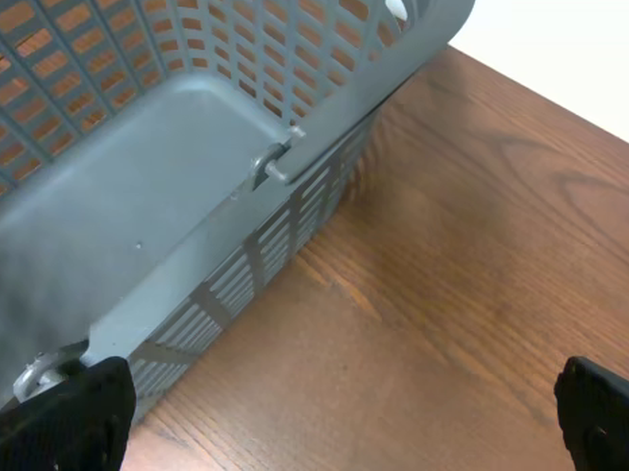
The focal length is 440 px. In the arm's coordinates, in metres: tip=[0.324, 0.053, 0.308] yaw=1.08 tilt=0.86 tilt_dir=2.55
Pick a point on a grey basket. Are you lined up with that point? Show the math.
Grey basket: pixel (193, 93)
Where the gripper would land if lowered vertically: (299, 407)
Gap right in the picture ≈ -0.128 m
Gap up in the picture ≈ 0.310 m
Picture right, in the arm's axes = (cos(yaw), sin(yaw)) = (cos(1.08), sin(1.08)) = (0.471, 0.882)
Picture up, in the arm's axes = (-sin(yaw), cos(yaw)) = (-0.882, 0.471)
Move = gap right * picture right + gap up * picture up = -0.128 * (0.471, 0.882) + 0.310 * (-0.882, 0.471) = (-0.334, 0.033) m
New position = tip + move = (0.324, 0.053) + (-0.334, 0.033) = (-0.010, 0.086) m
Distance to move = sqrt((-0.334)^2 + 0.033^2) = 0.336 m
Lined up (within 0.02 m)? 0.336 >= 0.02, so no
